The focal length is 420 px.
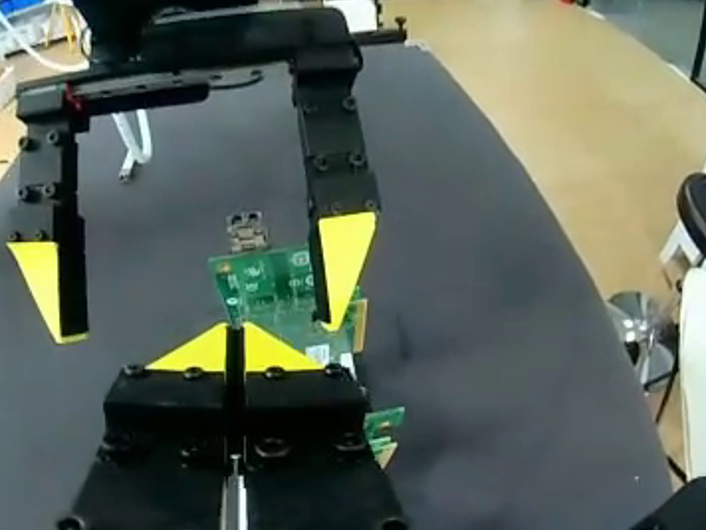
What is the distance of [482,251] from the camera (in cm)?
36.4

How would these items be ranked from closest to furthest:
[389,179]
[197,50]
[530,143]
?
1. [197,50]
2. [389,179]
3. [530,143]

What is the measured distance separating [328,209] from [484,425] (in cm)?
21.2

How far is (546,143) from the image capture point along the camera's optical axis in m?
1.71

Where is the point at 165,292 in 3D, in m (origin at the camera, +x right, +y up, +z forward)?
(-0.157, -0.028, 0.333)

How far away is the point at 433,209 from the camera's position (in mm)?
398

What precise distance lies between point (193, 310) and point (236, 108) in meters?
0.33

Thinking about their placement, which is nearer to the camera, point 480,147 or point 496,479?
point 496,479

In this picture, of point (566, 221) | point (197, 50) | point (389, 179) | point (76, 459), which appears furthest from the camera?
point (566, 221)

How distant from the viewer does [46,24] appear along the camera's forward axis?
2712mm

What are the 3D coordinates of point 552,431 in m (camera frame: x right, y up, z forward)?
(0.144, -0.121, 0.255)

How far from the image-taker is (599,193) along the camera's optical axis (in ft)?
4.93

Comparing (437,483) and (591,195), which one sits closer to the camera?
(437,483)

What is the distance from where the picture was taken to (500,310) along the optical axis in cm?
32.3

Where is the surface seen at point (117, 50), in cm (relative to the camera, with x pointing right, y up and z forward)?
(-8.6, 7.9, 12.3)

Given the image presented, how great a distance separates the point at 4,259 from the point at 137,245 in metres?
0.17

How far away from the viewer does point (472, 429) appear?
10.32 inches

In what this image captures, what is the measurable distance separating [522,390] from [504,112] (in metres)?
1.90

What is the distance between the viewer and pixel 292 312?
7.96 inches

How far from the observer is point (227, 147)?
46.8 centimetres

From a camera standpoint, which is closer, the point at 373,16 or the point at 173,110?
the point at 173,110

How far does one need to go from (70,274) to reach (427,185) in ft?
1.17

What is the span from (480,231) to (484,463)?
20.9 centimetres
